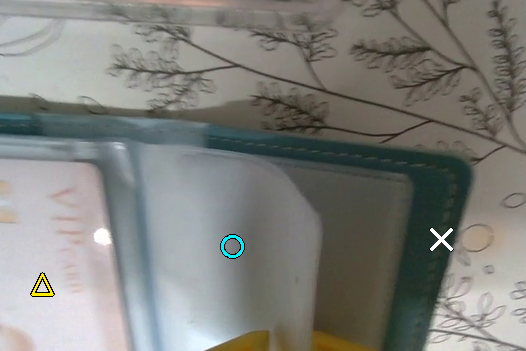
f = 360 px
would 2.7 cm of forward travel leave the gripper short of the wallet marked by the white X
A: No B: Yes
A
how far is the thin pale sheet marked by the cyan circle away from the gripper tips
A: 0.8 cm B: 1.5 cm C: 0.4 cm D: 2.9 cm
D
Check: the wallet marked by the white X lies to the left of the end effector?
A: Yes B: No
B
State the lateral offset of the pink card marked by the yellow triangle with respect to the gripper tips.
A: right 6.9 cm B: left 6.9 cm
B
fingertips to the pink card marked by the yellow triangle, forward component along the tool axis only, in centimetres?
1.3 cm
